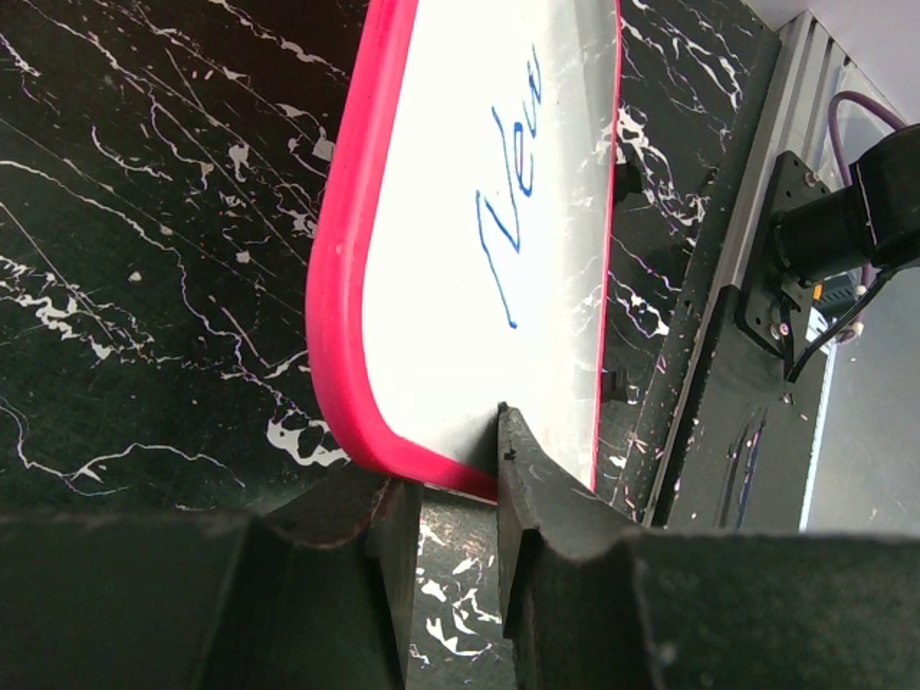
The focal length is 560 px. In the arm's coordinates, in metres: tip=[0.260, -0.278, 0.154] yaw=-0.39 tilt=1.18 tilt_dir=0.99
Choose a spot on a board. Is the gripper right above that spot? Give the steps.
Board: pixel (457, 273)
Where the gripper would land: (331, 459)
Gap right in the picture ≈ -0.019 m, after correcting for the viewing angle (in raw pixels, the point is right of the landing spot)
Gap up in the picture ≈ 0.023 m
Picture right, in the arm's axes = (cos(yaw), sin(yaw)) = (cos(-0.39), sin(-0.39)) = (0.925, -0.380)
Picture up, in the arm's axes = (-sin(yaw), cos(yaw)) = (0.380, 0.925)
Move = gap right * picture right + gap up * picture up = -0.019 * (0.925, -0.380) + 0.023 * (0.380, 0.925) = (-0.009, 0.028) m
Goal = tip + move = (0.260, -0.278) + (-0.009, 0.028) = (0.251, -0.250) m
Length of the move = sqrt((-0.009)^2 + 0.028^2) = 0.029 m
Lined up (within 0.02 m)? 0.029 >= 0.02, so no
